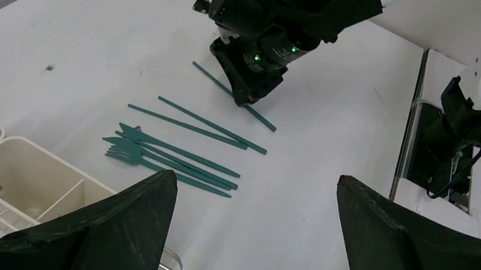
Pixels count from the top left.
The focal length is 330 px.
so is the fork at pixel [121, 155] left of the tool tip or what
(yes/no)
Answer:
yes
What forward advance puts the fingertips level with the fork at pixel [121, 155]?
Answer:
The fork at pixel [121, 155]: 185 mm.
